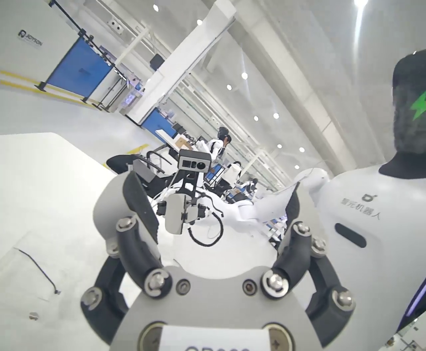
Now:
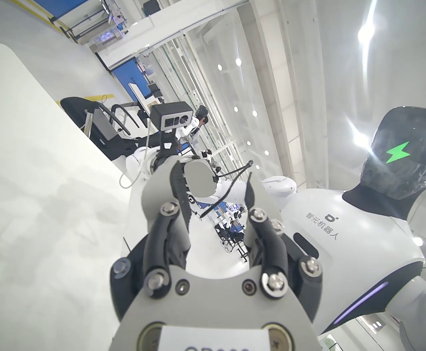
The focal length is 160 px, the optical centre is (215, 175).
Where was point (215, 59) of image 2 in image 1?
[223, 81]
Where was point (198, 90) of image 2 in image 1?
[216, 115]
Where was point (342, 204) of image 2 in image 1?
[380, 179]
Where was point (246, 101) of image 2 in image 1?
[263, 107]
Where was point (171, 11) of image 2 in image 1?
[173, 58]
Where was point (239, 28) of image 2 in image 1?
[235, 46]
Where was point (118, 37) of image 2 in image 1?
[139, 96]
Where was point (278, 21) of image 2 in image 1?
[269, 24]
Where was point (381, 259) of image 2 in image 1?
out of view
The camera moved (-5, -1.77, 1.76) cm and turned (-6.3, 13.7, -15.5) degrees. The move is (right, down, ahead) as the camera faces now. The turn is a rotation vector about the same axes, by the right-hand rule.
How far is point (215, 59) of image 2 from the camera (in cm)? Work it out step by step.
Same point in image 1: (223, 81)
Lens distortion: small
Corrected for the turn = (223, 81) rotated by (6.3, -13.7, 15.5) degrees = (213, 57)
Shift in x = 213 - 215 = -2 px, too small to triangulate
Depth by eye ~ 482.9 cm
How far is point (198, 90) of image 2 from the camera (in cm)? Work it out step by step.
Same point in image 1: (216, 115)
Lens distortion: small
Corrected for the turn = (216, 115) rotated by (6.3, -13.7, 15.5) degrees = (196, 90)
Shift in x = 196 - 198 = -2 px, too small to triangulate
Depth by eye ~ 541.5 cm
